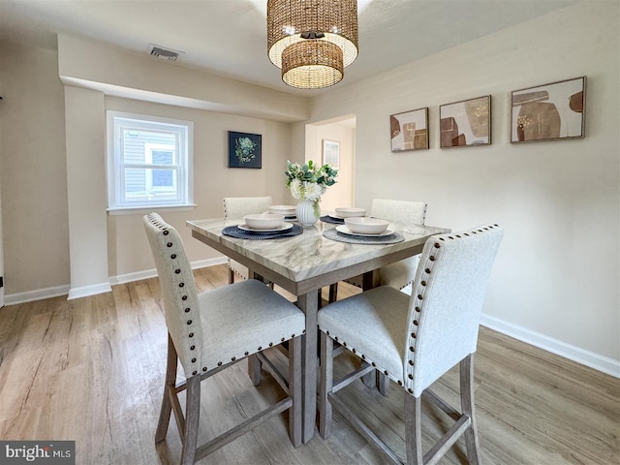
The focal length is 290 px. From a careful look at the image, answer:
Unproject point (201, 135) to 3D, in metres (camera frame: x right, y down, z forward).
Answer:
(-1.36, -1.22, 3.63)

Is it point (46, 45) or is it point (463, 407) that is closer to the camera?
point (463, 407)

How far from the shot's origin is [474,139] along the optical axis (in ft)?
7.82

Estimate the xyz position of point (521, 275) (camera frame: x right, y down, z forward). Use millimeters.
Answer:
(1638, 334, 2232)

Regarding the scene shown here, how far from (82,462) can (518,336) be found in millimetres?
2765

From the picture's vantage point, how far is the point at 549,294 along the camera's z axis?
209 cm

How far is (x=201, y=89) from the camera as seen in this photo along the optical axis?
3121 mm

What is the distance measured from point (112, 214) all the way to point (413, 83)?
3.42 meters

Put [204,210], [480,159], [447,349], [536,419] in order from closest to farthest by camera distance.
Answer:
[447,349] < [536,419] < [480,159] < [204,210]

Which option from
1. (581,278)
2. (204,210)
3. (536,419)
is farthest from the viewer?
(204,210)

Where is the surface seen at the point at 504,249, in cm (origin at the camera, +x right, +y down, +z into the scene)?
(155, 14, 231)

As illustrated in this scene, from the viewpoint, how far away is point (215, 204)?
386 centimetres

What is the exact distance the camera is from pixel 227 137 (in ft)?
12.6

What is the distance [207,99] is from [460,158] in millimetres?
2660

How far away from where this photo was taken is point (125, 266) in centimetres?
329

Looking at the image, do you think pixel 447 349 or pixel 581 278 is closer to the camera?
pixel 447 349

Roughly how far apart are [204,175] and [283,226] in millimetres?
2512

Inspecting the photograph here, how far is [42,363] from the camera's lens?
1816 millimetres

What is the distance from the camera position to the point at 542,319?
7.00 ft

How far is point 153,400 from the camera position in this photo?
5.06ft

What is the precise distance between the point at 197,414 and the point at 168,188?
3.08m

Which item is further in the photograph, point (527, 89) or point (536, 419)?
point (527, 89)

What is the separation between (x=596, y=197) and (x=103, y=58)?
13.1ft
